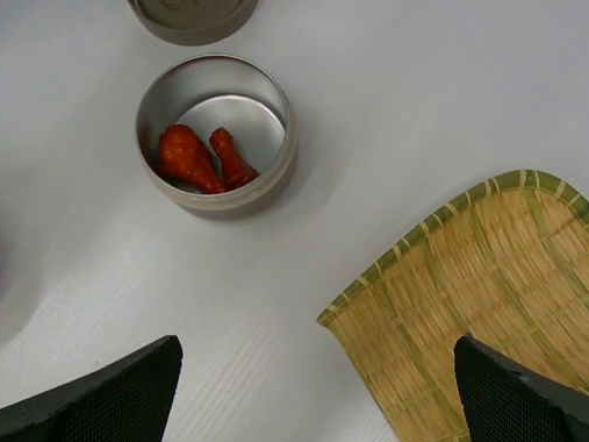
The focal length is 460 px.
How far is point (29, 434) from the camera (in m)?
0.07
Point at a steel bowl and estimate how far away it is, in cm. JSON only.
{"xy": [212, 92], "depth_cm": 35.7}
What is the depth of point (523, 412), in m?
0.10
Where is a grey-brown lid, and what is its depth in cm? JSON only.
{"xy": [180, 22], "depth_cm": 38.2}
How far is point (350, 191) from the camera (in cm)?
36.3
